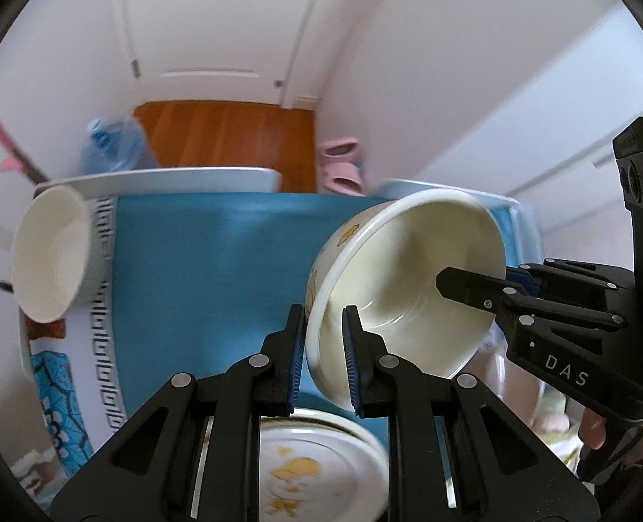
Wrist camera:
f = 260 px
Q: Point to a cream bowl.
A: (408, 284)
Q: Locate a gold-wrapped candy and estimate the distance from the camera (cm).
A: No gold-wrapped candy in view, so I can't say.
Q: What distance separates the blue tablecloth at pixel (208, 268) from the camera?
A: It's 21.0 cm away.
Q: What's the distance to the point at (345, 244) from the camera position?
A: Maybe 9.9 cm.
